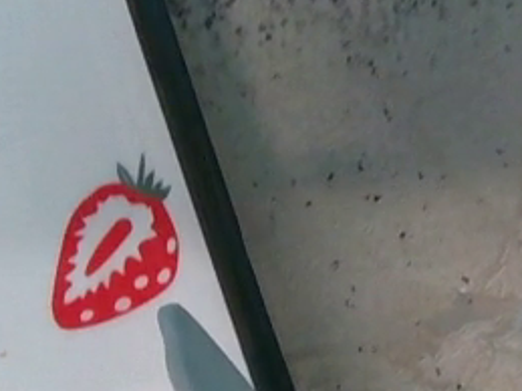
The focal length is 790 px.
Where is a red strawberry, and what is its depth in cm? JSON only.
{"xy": [117, 261], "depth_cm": 19.5}
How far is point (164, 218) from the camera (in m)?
0.194
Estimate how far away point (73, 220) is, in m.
0.195
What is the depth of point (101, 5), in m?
0.195
